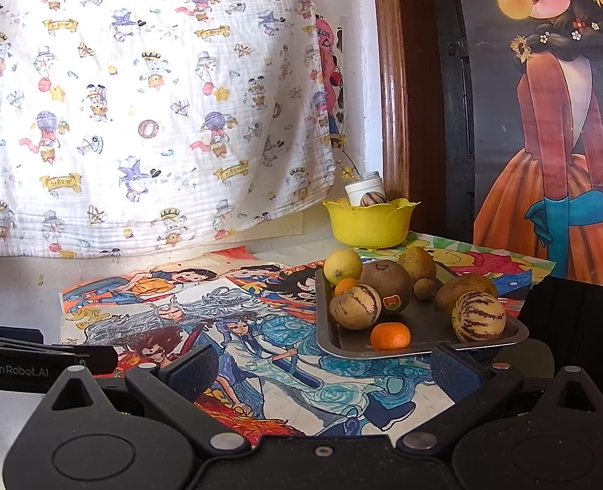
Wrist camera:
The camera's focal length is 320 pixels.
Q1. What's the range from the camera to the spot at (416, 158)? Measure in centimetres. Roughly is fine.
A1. ~80 cm

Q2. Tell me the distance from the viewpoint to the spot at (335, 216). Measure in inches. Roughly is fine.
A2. ~27 in

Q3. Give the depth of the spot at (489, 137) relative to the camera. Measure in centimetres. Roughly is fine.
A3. ~79 cm

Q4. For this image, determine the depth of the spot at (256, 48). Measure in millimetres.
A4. ~569 mm

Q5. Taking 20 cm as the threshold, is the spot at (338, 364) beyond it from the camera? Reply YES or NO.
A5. YES

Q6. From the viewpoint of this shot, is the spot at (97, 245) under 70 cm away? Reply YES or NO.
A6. YES

